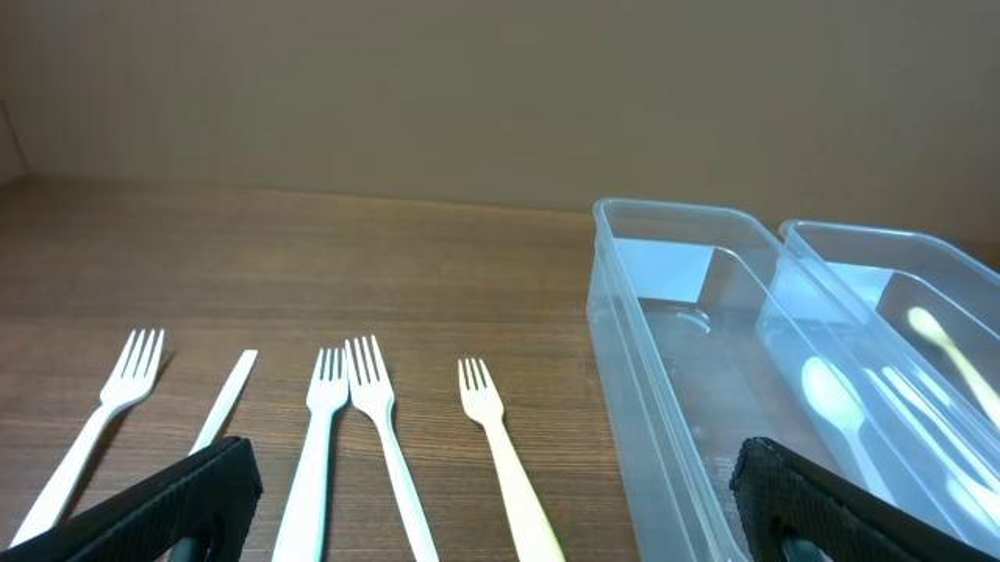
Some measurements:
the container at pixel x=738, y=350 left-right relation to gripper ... right
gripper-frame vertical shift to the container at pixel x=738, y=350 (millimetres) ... 161 down
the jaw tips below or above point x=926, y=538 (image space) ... above
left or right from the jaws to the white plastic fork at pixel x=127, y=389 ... left
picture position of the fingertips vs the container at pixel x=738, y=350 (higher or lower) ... lower
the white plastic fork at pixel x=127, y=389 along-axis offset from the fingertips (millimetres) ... 189
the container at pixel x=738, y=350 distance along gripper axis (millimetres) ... 279
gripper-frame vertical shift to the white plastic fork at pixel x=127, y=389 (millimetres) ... 132 down
